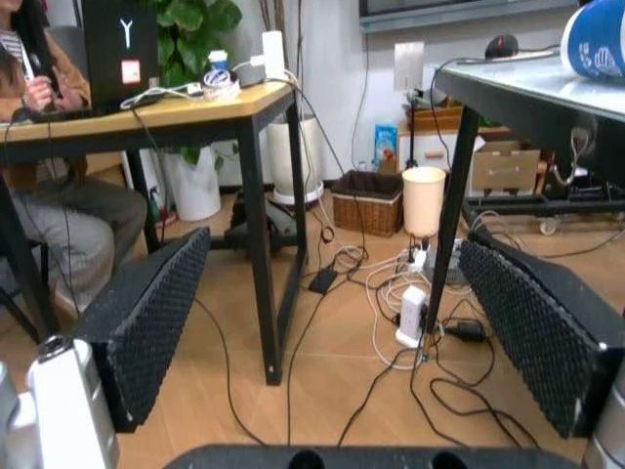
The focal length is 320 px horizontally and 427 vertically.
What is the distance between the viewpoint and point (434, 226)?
1.827 metres

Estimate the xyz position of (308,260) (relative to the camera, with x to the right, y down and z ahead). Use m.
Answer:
(-0.018, 0.095, 1.763)

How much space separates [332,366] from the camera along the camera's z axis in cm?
116.3

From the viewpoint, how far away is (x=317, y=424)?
988mm

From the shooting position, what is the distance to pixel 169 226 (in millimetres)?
2328

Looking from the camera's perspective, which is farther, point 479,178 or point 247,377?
point 479,178

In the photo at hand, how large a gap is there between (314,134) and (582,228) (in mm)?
1668

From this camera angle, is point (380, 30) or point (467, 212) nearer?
point (467, 212)

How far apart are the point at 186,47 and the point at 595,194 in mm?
2506

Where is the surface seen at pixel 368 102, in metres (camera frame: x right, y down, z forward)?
(0.442, -0.784, 2.443)

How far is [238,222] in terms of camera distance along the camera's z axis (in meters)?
1.785

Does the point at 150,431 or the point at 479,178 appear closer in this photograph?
the point at 150,431

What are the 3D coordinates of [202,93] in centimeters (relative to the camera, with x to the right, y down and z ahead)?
(-36.8, -36.6, 106.7)

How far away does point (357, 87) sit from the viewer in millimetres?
2428

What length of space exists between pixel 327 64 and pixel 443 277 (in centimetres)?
181.6

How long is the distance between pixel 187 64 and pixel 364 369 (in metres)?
1.765

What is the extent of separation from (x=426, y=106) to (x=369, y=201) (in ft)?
2.222

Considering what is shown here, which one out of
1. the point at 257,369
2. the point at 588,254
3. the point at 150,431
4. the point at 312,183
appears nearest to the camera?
the point at 150,431

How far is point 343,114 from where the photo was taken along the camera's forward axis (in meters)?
2.507

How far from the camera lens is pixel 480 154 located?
1920 millimetres

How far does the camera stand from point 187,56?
197.8cm

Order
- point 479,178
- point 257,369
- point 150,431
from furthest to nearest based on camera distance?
point 479,178 → point 257,369 → point 150,431

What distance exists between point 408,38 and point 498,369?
5.998ft
